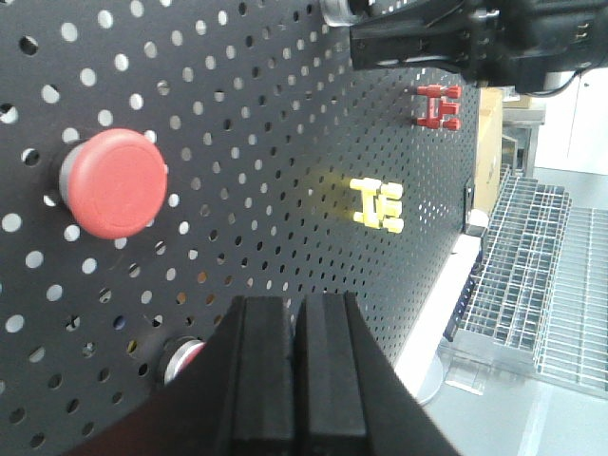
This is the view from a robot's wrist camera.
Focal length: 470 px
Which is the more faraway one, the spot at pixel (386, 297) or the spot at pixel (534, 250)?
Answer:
spot at pixel (534, 250)
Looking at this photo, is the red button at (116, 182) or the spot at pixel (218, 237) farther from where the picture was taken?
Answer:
spot at pixel (218, 237)
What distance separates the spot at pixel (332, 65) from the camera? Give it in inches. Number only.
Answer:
12.9
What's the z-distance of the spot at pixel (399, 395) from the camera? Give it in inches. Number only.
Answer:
2.9
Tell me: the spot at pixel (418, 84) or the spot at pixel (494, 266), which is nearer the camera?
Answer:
spot at pixel (418, 84)
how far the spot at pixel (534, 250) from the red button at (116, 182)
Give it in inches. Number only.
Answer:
69.4
